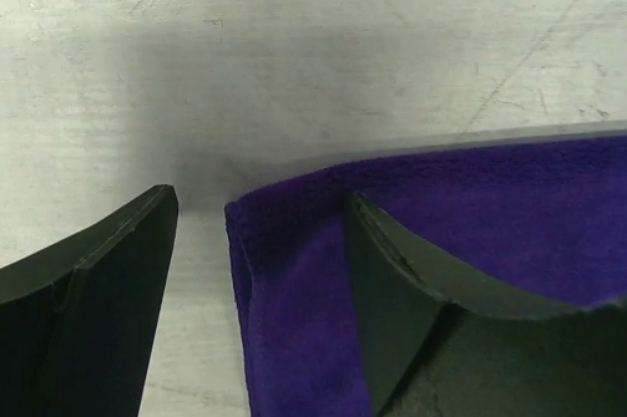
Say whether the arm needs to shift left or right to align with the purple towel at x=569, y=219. right
